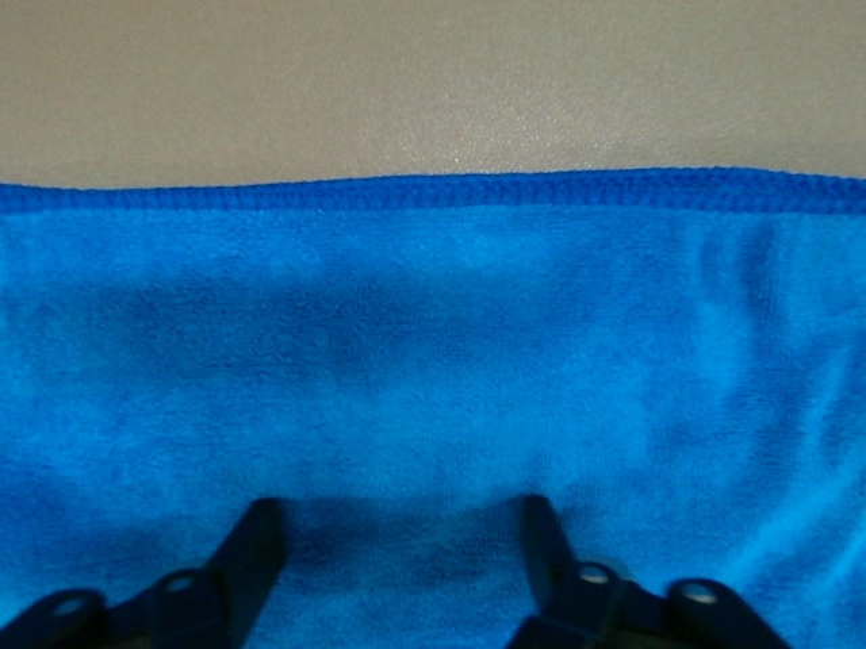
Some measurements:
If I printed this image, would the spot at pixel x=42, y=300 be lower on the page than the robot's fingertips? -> No.
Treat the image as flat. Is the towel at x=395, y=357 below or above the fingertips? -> Above.
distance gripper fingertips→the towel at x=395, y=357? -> Roughly 5.8cm.
